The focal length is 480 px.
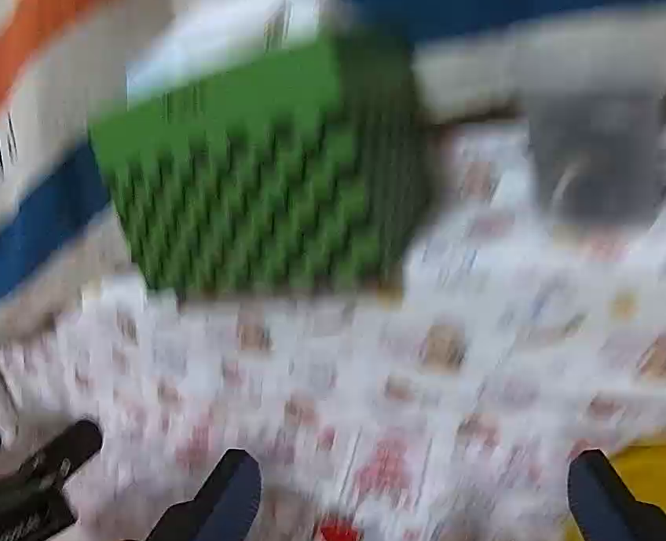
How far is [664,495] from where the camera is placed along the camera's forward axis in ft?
0.644

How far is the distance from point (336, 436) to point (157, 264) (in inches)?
6.99

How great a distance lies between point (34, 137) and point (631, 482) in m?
0.474

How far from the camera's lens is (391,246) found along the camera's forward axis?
25.8cm

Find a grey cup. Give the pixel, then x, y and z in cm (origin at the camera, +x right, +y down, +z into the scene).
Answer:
[596, 151], at (13.6, -6.7, 22.4)

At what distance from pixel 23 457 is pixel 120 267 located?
29.4 cm

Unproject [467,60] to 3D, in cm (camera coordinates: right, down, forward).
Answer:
(8.6, -14.6, 30.0)

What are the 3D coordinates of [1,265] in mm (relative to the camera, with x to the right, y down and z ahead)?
(-316, -15, 378)

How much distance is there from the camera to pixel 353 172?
229 millimetres

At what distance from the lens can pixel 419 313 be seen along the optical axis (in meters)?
0.277

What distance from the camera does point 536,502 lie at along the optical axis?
0.812 feet

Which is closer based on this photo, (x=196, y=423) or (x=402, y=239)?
(x=402, y=239)

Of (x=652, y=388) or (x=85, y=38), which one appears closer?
(x=652, y=388)

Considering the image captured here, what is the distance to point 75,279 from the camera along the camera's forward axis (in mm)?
390

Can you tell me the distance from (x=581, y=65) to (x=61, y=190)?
372 mm

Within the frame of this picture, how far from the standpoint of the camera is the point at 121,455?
40.6 centimetres

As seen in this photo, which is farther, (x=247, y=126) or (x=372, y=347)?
(x=372, y=347)

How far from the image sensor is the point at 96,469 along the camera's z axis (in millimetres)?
395
